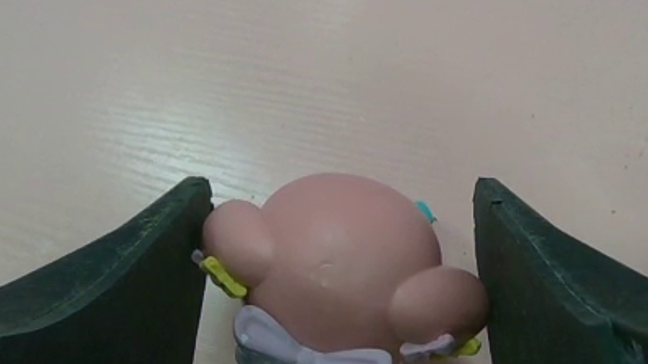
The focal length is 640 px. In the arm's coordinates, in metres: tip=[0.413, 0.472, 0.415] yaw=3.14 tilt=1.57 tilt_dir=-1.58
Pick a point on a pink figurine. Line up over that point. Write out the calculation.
Pink figurine: at (333, 261)
Going straight down, the gripper lands at: (343, 194)
Gap right in the picture ≈ -0.002 m
Gap up in the picture ≈ -0.026 m
Picture right, in the arm's axes = (cos(yaw), sin(yaw)) = (cos(3.14), sin(3.14)) = (-1.000, 0.002)
Picture up, in the arm's axes = (-sin(yaw), cos(yaw)) = (-0.002, -1.000)
Move = gap right × picture right + gap up × picture up = -0.002 × (-1.000, 0.002) + (-0.026) × (-0.002, -1.000) = (0.002, 0.026) m
Goal = tip + move = (0.413, 0.472) + (0.002, 0.026) = (0.415, 0.498) m
Distance to move = √(0.002² + 0.026²) = 0.026 m
Already lined up (within 0.02 m)? 0.026 ≥ 0.02, so no
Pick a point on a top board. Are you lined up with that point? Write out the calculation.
Top board: at (333, 9)
Going straight down, the gripper lands at: (343, 194)
Gap right in the picture ≈ -0.005 m
Gap up in the picture ≈ 0.090 m
Picture right, in the arm's axes = (cos(yaw), sin(yaw)) = (cos(3.14), sin(3.14)) = (-1.000, 0.002)
Picture up, in the arm's axes = (-sin(yaw), cos(yaw)) = (-0.002, -1.000)
Move = gap right × picture right + gap up × picture up = -0.005 × (-1.000, 0.002) + 0.090 × (-0.002, -1.000) = (0.005, -0.090) m
Goal = tip + move = (0.413, 0.472) + (0.005, -0.090) = (0.418, 0.382) m
Distance to move = √(0.005² + (-0.090)²) = 0.090 m
Lined up (within 0.02 m)? 0.090 ≥ 0.02, so no
